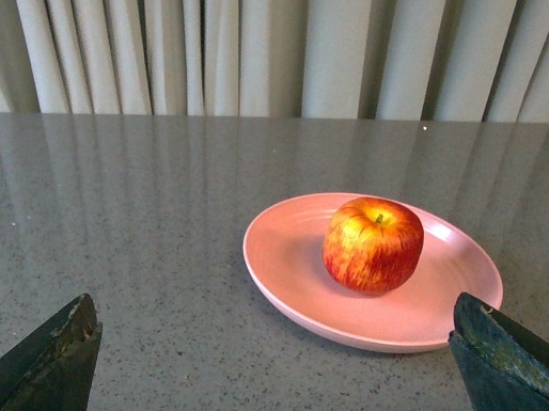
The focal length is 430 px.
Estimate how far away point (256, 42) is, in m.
0.665
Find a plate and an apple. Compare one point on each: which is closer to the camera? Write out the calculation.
Plate: at (294, 280), depth ≈ 34.3 cm
Apple: at (374, 246), depth ≈ 29.2 cm
Comparison: 29.2 < 34.3
Answer: apple
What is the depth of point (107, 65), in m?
0.686
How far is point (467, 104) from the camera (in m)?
0.712
